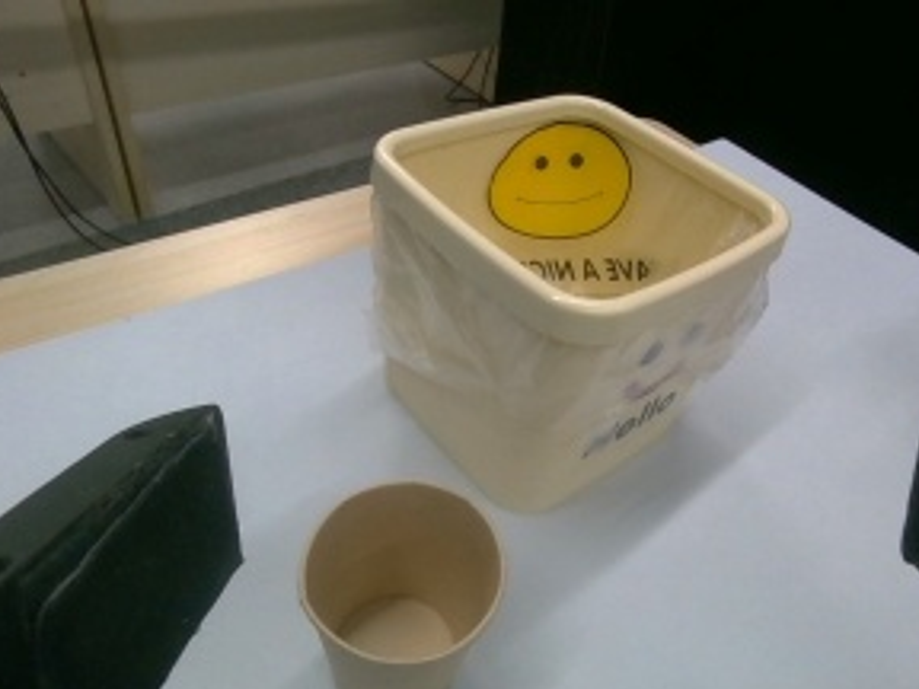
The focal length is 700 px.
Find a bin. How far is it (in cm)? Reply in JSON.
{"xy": [579, 247], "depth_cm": 42.4}
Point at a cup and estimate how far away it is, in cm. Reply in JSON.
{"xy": [403, 566], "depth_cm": 30.5}
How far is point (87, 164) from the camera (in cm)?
143.9
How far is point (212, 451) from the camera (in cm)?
8.2
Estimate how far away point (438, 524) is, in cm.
28.4
